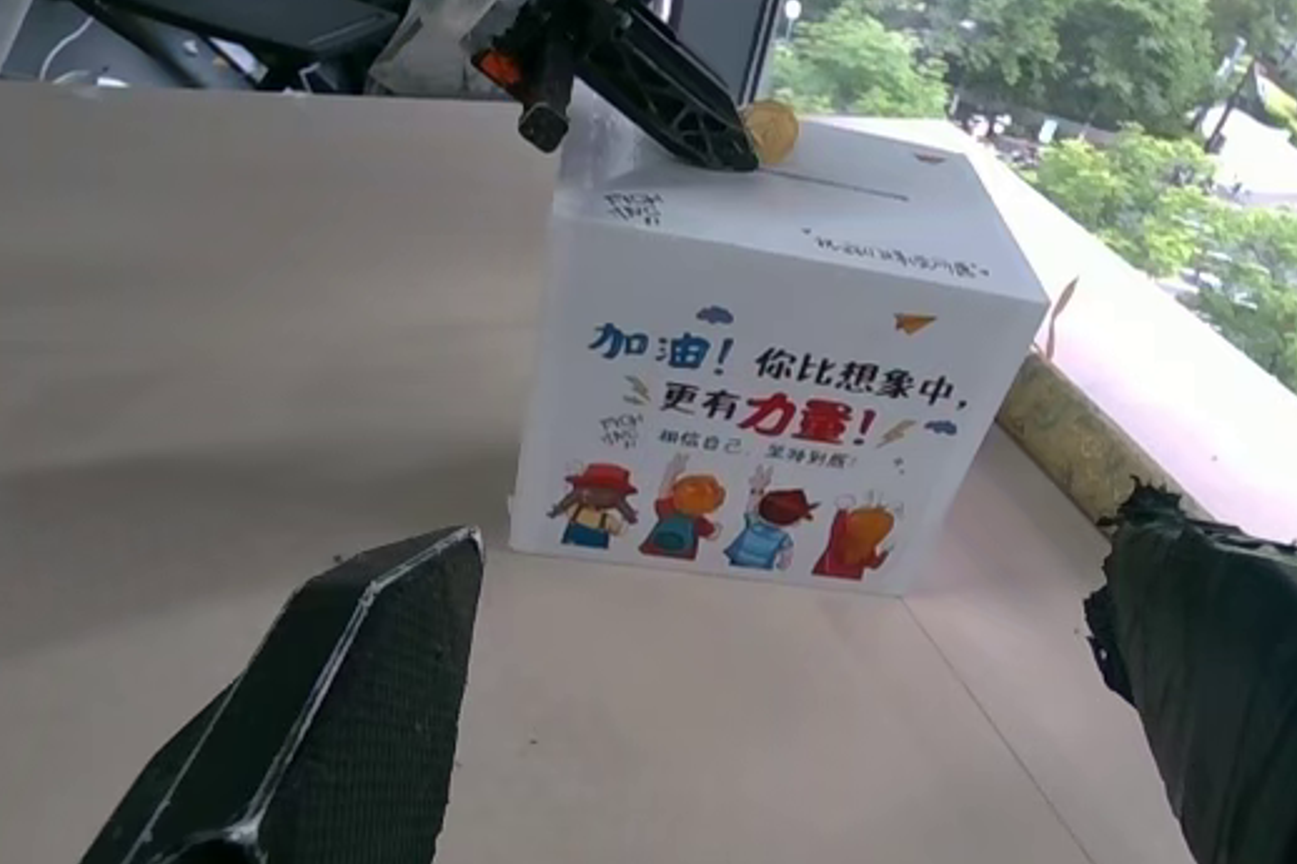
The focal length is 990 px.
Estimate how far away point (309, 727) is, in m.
0.065
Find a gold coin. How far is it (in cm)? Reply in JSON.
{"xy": [772, 121], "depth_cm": 36.9}
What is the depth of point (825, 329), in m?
0.339
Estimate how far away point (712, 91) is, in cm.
34.3
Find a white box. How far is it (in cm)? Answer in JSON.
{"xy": [782, 351], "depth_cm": 34.4}
